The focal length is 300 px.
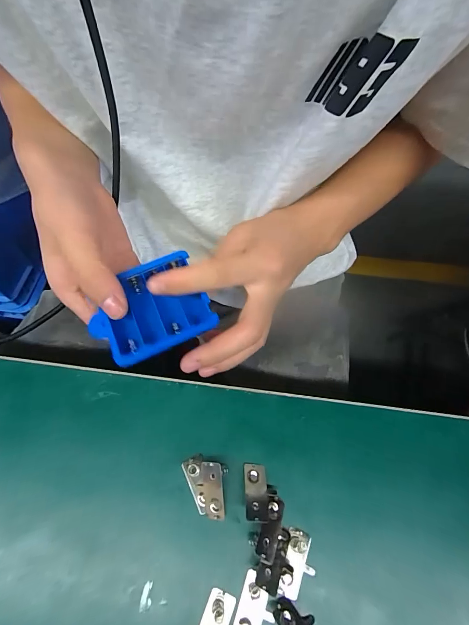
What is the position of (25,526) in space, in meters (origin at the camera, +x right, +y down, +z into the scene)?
(-0.113, 0.115, 0.162)

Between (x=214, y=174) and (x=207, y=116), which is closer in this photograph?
(x=207, y=116)

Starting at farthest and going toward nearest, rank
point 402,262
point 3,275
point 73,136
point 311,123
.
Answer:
point 402,262 → point 3,275 → point 73,136 → point 311,123

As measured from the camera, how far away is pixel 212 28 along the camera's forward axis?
17.3cm

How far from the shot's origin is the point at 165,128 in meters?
0.25

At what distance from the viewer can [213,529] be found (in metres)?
0.17

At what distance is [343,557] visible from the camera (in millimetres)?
164

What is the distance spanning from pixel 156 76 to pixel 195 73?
0.115 ft

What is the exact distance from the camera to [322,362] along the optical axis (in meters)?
0.31

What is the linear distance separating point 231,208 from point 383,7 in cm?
18.3

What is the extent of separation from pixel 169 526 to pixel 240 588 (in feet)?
0.15

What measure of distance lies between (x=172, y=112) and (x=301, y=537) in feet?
0.99

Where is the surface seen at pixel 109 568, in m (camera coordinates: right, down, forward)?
(-0.065, 0.133, 0.157)

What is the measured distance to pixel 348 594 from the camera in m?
0.16

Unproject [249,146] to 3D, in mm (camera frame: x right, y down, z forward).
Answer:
(12, -139, 252)

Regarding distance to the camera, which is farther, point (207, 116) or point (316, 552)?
point (207, 116)

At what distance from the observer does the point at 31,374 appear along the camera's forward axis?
0.20m

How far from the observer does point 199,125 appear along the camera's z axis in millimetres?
237

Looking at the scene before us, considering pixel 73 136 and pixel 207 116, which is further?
pixel 73 136

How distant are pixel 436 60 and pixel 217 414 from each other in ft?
0.79

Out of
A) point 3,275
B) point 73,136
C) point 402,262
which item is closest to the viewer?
point 73,136

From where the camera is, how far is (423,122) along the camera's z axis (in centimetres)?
27.9

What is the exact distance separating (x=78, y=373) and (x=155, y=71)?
0.705 ft
